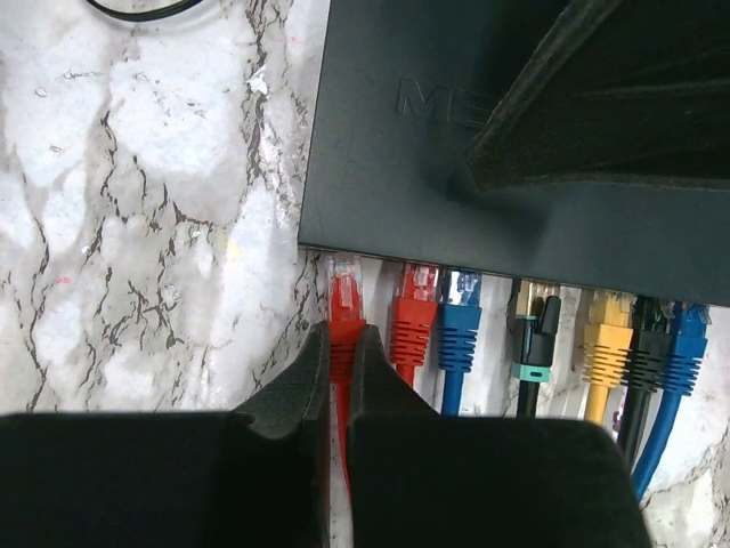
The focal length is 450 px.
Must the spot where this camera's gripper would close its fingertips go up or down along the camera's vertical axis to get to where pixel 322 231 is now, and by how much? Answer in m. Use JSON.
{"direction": "up", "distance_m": 0.033}

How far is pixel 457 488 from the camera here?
0.101ft

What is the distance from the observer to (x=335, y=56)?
0.442ft

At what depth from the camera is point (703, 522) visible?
180mm

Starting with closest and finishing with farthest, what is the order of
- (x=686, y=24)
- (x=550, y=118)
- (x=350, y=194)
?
(x=686, y=24) → (x=550, y=118) → (x=350, y=194)

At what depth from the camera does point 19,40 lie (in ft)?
0.47

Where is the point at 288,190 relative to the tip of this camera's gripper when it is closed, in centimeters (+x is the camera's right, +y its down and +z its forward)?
(-2.1, -5.0, 0.7)

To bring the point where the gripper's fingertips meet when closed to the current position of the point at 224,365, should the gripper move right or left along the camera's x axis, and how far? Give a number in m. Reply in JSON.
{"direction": "left", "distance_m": 0.043}

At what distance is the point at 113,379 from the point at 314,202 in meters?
0.09

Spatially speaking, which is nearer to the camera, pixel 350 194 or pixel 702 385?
pixel 350 194

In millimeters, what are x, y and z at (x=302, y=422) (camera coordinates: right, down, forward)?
(-11, 23, 72)

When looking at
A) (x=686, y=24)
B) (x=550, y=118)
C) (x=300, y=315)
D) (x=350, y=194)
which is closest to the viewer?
(x=686, y=24)

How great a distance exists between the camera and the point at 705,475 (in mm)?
180

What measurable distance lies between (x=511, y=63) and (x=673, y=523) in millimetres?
187

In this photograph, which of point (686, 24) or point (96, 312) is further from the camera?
point (96, 312)

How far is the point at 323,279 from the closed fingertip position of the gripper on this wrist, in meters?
0.02

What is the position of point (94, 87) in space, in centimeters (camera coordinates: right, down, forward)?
(-9.1, -6.4, 14.7)

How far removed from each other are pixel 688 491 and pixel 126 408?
217 millimetres

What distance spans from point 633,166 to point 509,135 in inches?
1.13

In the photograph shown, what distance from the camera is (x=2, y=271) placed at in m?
0.14

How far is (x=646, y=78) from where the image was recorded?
3.38 inches

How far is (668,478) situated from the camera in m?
0.18

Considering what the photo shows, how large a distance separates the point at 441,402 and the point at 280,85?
0.13 m

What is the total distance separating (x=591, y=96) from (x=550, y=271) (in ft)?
0.21

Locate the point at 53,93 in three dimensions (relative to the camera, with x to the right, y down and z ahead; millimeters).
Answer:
(-104, -61, 145)

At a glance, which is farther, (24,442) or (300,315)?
(300,315)

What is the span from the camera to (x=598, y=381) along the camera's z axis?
15.9 cm
